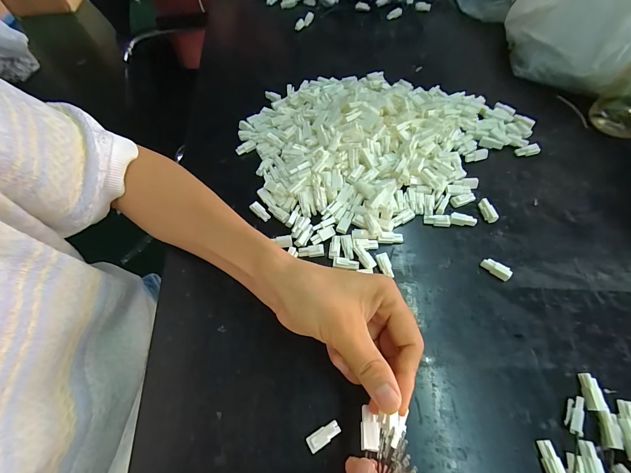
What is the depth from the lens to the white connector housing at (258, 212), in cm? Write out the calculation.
Edges: (251, 203), (269, 219)
Physical size parallel to the image plane ≈ 2.6 cm
Apparent size = √((269 − 251)² + (219 − 203)²) = 24 px
Focal length ≈ 300 px
Distance = focal length × physical size ÷ apparent size = 300 × 2.6 ÷ 24 = 32.5 cm
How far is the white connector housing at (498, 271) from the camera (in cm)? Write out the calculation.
Edges: (482, 260), (511, 277)
Physical size parallel to the image plane ≈ 3.1 cm
Apparent size = √((511 − 482)² + (277 − 260)²) = 34 px
Distance = focal length × physical size ÷ apparent size = 300 × 3.1 ÷ 34 = 27.4 cm
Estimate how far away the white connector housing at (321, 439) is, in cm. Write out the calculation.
Edges: (308, 447), (338, 425)
Physical size parallel to the image plane ≈ 2.7 cm
Apparent size = √((338 − 308)² + (447 − 425)²) = 37 px
Distance = focal length × physical size ÷ apparent size = 300 × 2.7 ÷ 37 = 21.9 cm
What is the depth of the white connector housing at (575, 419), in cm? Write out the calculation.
Edges: (579, 396), (576, 435)
Physical size parallel to the image plane ≈ 2.9 cm
Apparent size = √((579 − 576)² + (435 − 396)²) = 39 px
Distance = focal length × physical size ÷ apparent size = 300 × 2.9 ÷ 39 = 22.3 cm
